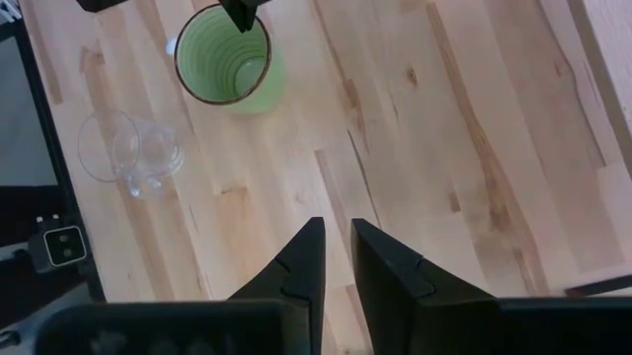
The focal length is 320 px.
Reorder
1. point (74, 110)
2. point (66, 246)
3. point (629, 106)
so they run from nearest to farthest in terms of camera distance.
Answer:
point (629, 106) → point (66, 246) → point (74, 110)

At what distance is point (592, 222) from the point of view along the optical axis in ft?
1.05

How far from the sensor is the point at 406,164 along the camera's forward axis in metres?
0.35

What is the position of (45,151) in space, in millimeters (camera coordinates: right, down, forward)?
(-357, -35, 423)

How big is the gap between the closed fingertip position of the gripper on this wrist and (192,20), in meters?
0.26

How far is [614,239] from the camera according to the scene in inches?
12.49

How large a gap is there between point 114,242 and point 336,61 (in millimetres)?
356

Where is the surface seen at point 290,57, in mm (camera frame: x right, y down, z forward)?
(-27, -139, 370)

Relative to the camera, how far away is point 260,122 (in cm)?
37.7

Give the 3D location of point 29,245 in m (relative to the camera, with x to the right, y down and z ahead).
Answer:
(-0.325, 0.077, 0.361)

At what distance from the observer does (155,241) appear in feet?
1.31

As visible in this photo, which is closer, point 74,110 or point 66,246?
point 66,246

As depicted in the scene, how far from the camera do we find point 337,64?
36.1 cm

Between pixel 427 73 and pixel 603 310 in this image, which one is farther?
pixel 427 73

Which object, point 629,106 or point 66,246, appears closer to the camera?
point 629,106

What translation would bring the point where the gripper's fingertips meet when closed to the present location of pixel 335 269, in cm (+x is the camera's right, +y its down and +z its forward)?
(1.4, 8.6, 25.5)

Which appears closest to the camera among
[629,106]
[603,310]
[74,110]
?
[603,310]

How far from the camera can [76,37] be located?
41.6 cm

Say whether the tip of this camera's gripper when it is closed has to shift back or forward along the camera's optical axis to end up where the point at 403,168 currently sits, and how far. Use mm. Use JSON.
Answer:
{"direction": "forward", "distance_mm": 242}

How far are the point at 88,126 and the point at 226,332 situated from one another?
48.1 centimetres

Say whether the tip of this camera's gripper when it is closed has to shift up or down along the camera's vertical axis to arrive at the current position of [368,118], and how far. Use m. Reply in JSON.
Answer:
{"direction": "up", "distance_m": 0.083}

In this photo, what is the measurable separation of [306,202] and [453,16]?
25.8 centimetres

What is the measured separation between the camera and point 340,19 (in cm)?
36.0

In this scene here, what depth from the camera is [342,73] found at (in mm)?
361

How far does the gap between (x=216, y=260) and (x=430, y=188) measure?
0.859 ft

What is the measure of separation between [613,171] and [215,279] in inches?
17.48

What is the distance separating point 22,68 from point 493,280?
0.64 m
